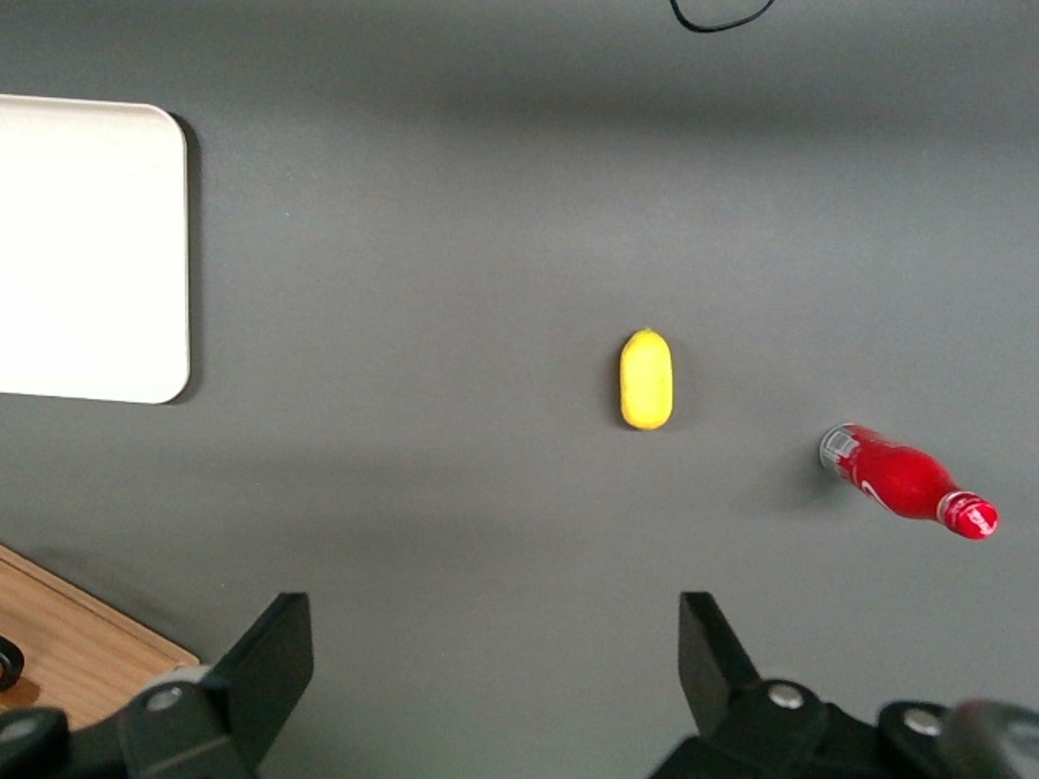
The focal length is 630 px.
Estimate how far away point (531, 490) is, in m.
0.590
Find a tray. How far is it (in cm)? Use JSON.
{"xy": [90, 244], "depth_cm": 56.0}
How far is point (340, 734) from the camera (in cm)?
63.1
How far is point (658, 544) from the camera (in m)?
0.596
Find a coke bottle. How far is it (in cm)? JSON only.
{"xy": [905, 477], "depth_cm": 45.8}
